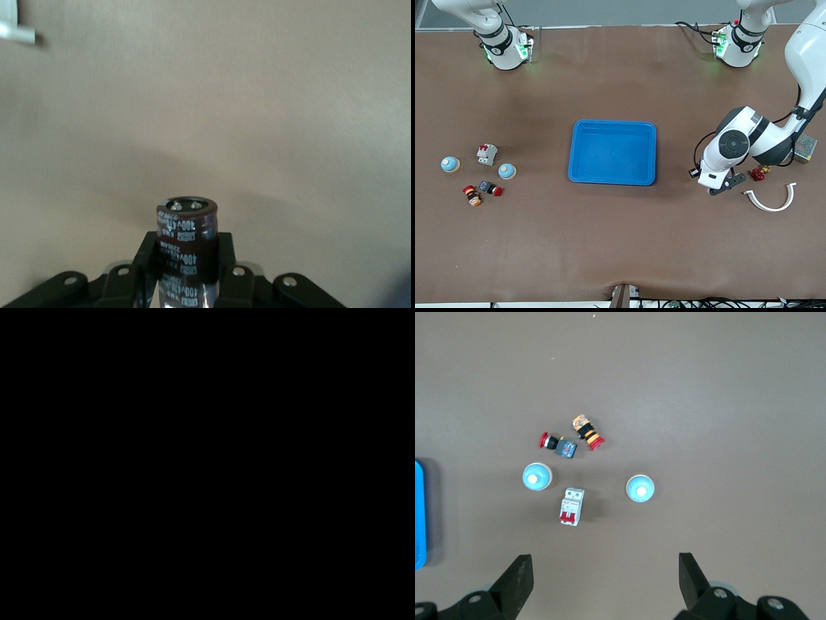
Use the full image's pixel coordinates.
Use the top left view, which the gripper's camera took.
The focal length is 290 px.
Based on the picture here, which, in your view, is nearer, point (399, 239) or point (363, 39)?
point (363, 39)

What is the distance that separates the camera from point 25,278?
0.263 m

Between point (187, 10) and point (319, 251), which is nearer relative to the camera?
point (187, 10)

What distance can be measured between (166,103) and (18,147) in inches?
5.08

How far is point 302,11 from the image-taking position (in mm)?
192

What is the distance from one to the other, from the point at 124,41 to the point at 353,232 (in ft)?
0.728

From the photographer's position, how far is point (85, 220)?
24.3 centimetres

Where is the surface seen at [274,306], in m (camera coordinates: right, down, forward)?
(0.025, 0.055, 0.107)

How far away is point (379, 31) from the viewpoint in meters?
0.190

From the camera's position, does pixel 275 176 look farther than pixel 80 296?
Yes

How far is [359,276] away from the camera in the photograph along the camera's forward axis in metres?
0.229

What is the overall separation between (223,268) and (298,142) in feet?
0.391

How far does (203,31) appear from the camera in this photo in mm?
201

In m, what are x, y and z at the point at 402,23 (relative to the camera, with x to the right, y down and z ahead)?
(0.129, -0.085, 0.187)

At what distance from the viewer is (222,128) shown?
214mm

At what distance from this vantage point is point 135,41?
0.680 feet

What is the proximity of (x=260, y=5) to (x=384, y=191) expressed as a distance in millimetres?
159
